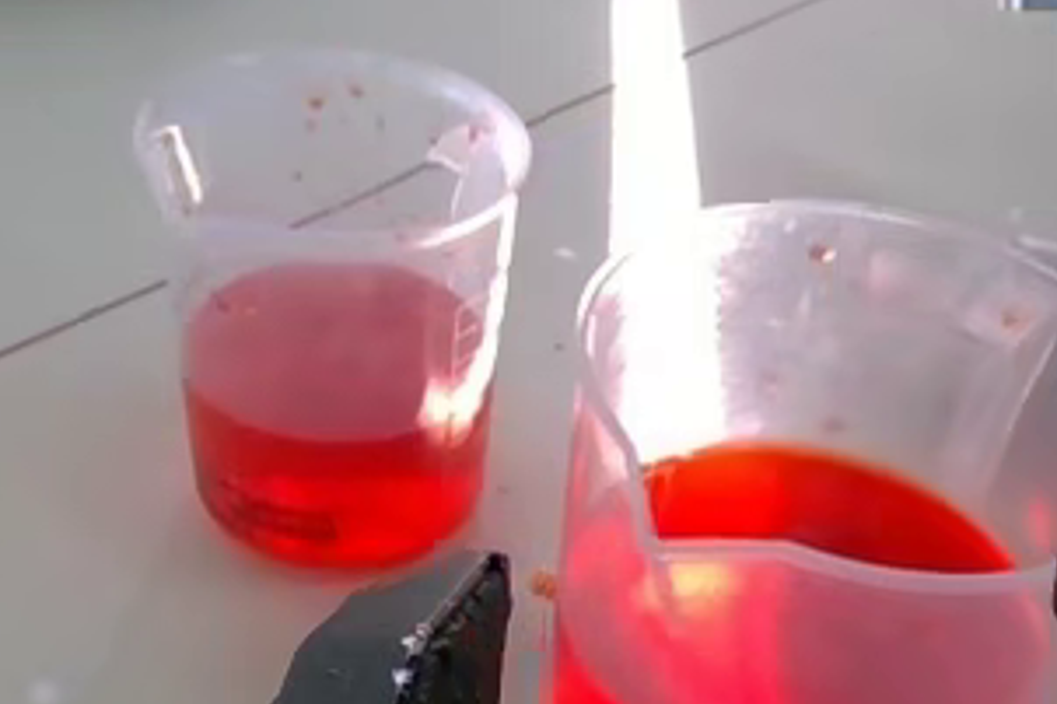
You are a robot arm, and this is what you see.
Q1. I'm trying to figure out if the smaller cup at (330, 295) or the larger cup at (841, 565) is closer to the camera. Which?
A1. The larger cup is the nearer one.

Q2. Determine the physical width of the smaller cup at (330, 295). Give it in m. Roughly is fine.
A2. About 0.06 m.

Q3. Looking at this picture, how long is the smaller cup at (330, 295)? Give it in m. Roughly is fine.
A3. It's about 0.11 m long.

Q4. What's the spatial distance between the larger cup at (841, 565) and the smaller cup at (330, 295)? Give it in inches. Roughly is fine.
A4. Roughly 5 in.

